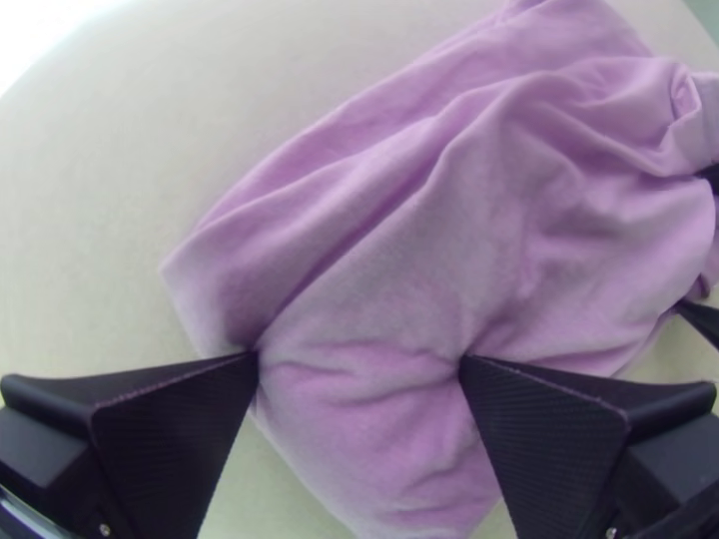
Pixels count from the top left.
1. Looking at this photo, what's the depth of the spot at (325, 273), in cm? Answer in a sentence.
The z-distance from the camera to the spot at (325, 273) is 9.3 centimeters.
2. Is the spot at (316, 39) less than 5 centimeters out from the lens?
no
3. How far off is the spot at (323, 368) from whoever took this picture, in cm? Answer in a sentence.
The spot at (323, 368) appears at a camera distance of 9.2 centimeters.
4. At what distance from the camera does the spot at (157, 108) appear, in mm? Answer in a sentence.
The estimated depth of the spot at (157, 108) from the camera is 105 millimeters.
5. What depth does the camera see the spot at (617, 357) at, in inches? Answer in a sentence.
From where the picture was taken, the spot at (617, 357) is about 3.8 inches away.
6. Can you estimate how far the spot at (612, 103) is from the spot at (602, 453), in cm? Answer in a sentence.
From the spot at (602, 453) to the spot at (612, 103) it is 13.8 centimeters.
